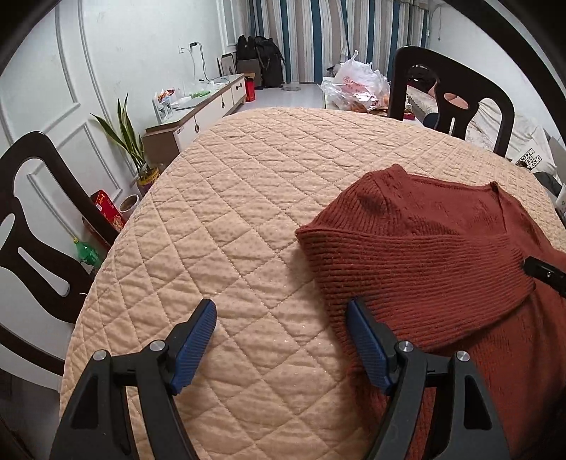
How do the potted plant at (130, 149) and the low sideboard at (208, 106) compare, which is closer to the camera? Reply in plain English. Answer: Between the potted plant at (130, 149) and the low sideboard at (208, 106), the lens is nearest to the potted plant.
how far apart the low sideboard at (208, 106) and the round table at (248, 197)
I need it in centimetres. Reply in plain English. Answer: The direct distance between the low sideboard at (208, 106) and the round table at (248, 197) works out to 175.6cm.
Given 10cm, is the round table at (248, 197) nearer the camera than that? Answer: Nope
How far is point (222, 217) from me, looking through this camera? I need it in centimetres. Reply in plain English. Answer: Point (222, 217) sits 17.4cm from the camera.
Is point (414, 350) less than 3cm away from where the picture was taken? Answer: Nope
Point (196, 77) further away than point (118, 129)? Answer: Yep
